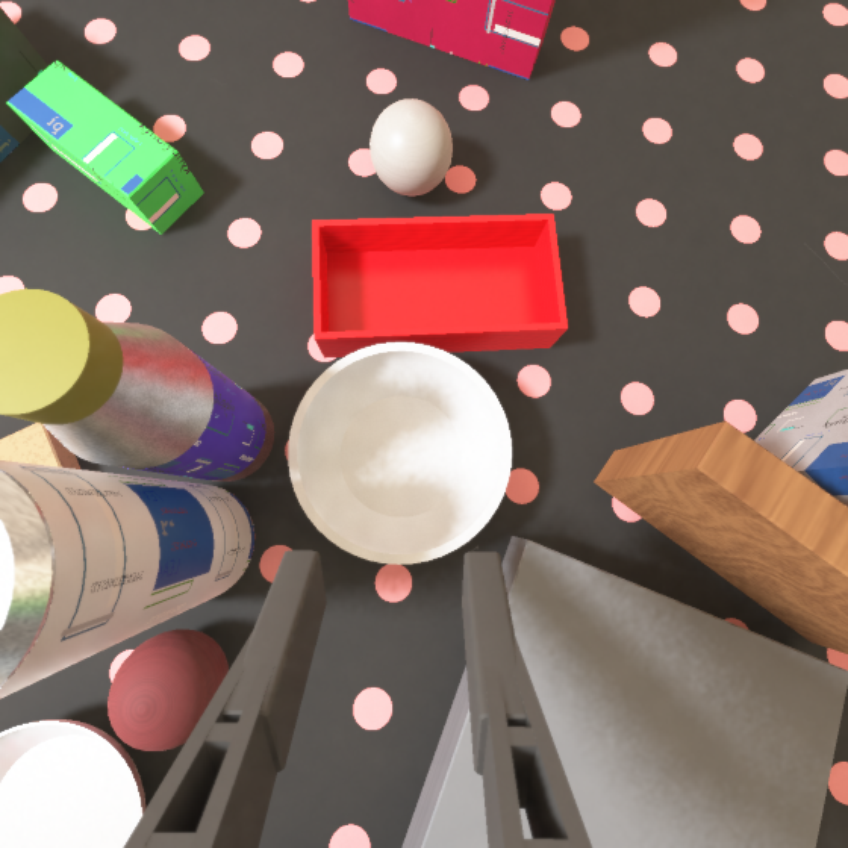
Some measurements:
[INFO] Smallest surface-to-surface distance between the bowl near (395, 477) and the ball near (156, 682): 0.06 m
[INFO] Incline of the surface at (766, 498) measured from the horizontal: 0°
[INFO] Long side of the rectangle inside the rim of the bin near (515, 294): 0.11 m
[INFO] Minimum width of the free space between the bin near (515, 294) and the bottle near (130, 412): 0.04 m
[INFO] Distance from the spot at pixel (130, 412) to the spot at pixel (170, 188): 0.16 m
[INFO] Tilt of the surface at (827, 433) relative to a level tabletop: 90°
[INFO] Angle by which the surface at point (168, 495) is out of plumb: 0°
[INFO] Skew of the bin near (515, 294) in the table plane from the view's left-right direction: 4°
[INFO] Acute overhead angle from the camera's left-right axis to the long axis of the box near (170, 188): 38°
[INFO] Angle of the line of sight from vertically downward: 11°
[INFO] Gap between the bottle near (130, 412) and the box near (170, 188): 0.09 m
